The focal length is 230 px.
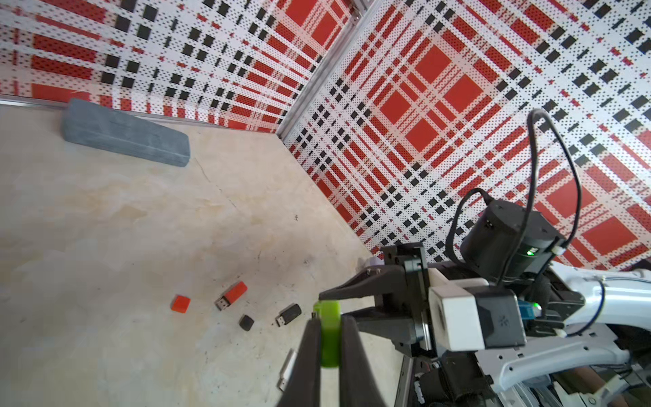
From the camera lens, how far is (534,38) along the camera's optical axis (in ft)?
1.802

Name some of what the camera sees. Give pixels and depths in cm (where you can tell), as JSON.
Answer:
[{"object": "red cap", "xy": [180, 304], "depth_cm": 30.0}, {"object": "green cover", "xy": [330, 340], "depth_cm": 8.9}, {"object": "black drive", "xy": [288, 314], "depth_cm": 39.2}, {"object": "red drive", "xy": [232, 294], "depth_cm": 34.9}, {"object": "black cap", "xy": [246, 322], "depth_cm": 33.8}, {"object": "white drive", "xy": [287, 366]}]

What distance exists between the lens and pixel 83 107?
1.131 feet

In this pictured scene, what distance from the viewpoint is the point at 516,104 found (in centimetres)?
58.5

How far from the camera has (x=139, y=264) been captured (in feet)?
0.983

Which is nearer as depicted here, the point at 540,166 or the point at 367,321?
the point at 367,321

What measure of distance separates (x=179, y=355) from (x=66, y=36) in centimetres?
46.3

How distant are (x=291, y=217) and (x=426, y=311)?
0.412m

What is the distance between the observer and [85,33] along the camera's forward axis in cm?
35.4

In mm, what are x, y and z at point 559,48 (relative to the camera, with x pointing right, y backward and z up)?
(539, -534, 335)

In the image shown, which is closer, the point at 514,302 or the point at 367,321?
the point at 514,302

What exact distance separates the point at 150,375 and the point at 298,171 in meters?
0.581

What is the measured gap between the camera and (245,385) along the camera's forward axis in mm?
295

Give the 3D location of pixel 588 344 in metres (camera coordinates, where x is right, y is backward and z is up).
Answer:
(0.403, -0.355, -0.209)

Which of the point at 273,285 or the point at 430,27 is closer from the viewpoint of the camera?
the point at 273,285

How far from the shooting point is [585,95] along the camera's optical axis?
0.528 m

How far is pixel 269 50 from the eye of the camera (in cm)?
59.4

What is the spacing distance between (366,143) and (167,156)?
0.558m
